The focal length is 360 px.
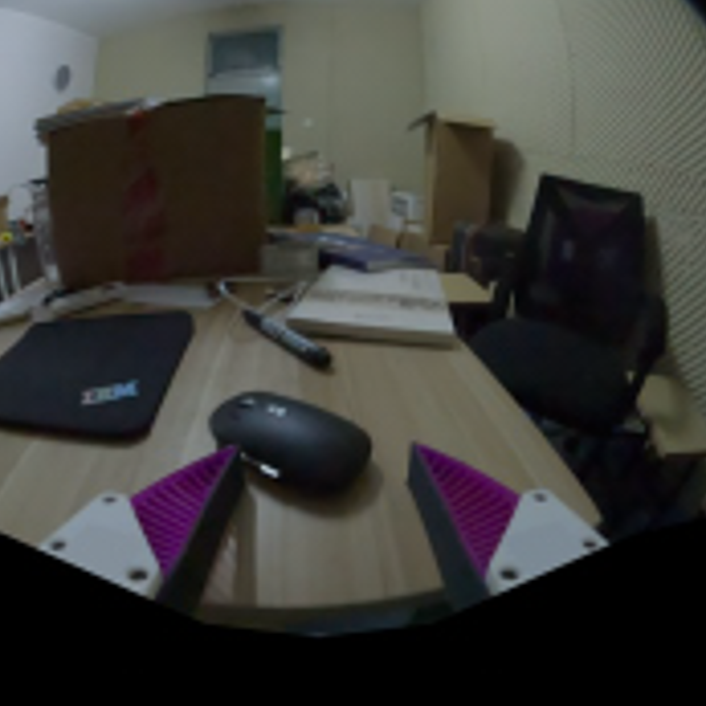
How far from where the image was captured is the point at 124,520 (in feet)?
0.27

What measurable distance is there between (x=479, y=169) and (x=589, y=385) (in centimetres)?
157.3

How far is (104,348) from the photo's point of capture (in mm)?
307

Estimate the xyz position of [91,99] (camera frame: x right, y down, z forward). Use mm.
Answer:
(-3019, -2896, 2468)

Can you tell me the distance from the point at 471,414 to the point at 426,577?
14.0 cm

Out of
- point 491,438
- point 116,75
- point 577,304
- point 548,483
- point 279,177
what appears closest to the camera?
point 548,483

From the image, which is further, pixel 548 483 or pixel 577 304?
pixel 577 304

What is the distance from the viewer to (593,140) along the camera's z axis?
1053 millimetres

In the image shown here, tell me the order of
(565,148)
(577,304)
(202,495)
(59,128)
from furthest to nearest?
(565,148), (577,304), (59,128), (202,495)

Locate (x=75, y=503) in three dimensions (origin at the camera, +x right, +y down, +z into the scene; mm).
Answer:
(-159, 97, 147)

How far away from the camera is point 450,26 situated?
6.506 feet

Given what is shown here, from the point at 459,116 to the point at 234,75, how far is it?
105.14 inches

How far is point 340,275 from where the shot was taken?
0.51 metres

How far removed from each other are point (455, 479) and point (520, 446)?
0.409ft

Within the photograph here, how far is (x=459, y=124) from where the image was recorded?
5.465 ft

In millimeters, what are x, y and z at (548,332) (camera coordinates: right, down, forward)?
(635, -49, 1028)

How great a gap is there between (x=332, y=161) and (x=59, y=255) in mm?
3368

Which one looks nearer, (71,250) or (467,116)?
(71,250)

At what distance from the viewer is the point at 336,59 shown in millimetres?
2768

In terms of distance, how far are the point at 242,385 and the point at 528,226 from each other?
3.890ft

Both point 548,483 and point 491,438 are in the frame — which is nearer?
point 548,483

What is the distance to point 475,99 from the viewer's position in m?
2.03

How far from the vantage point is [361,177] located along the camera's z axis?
3391 millimetres
